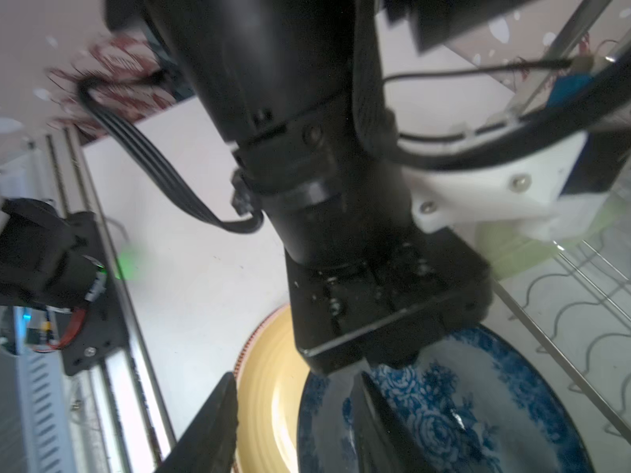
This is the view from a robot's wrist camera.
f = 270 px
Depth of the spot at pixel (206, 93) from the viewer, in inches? 2.8 inches.
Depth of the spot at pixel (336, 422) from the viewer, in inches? 6.0 inches.
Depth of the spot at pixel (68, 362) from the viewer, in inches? 11.4 inches.
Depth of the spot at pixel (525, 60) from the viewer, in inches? 20.1 inches.
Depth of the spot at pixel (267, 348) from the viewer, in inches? 11.2 inches.
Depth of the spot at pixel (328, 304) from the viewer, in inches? 3.8 inches.
